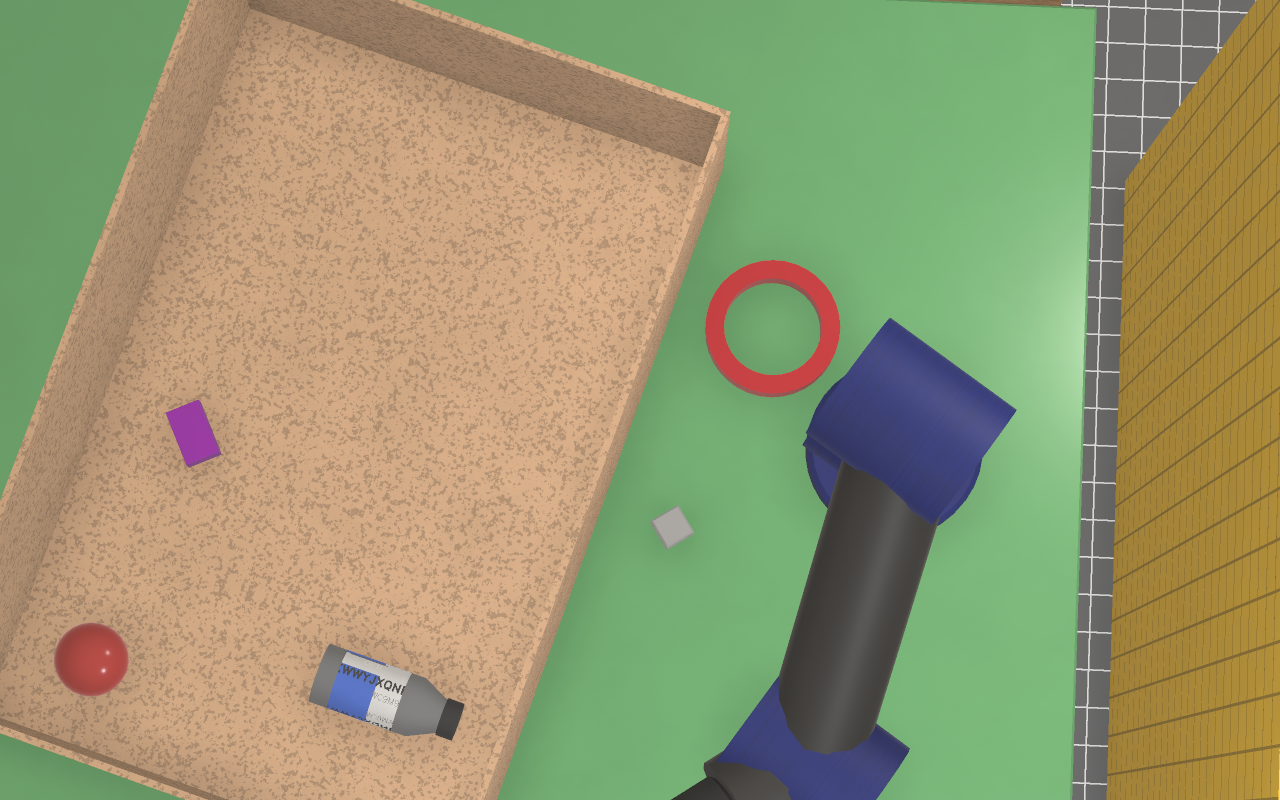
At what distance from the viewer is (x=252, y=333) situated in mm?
2871

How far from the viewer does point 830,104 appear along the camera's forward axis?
9.505 feet

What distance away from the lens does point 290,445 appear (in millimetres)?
2860

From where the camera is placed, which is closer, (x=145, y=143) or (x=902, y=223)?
(x=145, y=143)

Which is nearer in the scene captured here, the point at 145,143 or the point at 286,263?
the point at 145,143

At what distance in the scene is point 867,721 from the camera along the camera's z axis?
2.721m

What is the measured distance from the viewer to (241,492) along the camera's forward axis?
285.5cm

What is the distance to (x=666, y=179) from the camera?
9.470 ft

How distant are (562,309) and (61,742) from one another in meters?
0.512

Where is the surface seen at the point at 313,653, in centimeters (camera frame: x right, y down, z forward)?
(-25.3, 19.6, 284.0)

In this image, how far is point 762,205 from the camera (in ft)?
9.472

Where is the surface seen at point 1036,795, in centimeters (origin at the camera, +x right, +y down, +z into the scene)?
(30.6, 30.5, 283.0)

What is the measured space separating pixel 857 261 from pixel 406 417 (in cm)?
37.4

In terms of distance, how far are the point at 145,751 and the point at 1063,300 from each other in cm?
79.6

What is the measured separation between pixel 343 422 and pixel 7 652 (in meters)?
0.314

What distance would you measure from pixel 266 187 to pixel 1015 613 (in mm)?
674

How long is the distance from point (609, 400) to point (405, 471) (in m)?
0.168

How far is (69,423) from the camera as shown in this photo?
2.762 meters

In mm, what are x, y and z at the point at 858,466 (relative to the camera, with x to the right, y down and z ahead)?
(156, 47, 2617)

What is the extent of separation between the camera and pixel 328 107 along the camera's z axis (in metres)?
2.893
